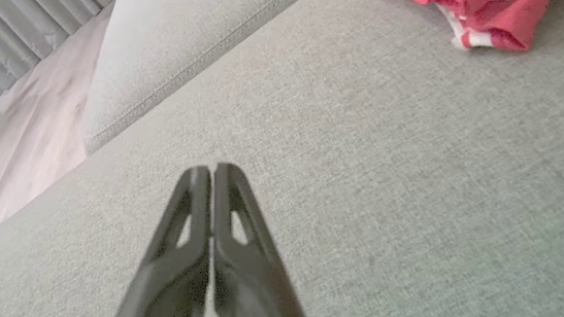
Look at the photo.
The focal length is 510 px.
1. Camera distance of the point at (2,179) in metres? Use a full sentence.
The point at (2,179) appears at a camera distance of 1.975 meters.
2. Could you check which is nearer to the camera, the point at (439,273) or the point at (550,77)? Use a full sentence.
Weighing the point at (439,273) against the point at (550,77) for camera distance, the nearer is the point at (439,273).
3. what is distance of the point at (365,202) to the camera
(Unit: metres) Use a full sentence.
In this image, the depth of the point at (365,202) is roughly 0.218 meters.
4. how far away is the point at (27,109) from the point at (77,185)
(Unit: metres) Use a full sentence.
Going straight from the point at (77,185) to the point at (27,109) covers 2.538 meters.
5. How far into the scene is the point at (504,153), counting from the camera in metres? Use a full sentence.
The point at (504,153) lies at roughly 0.200 meters from the camera.
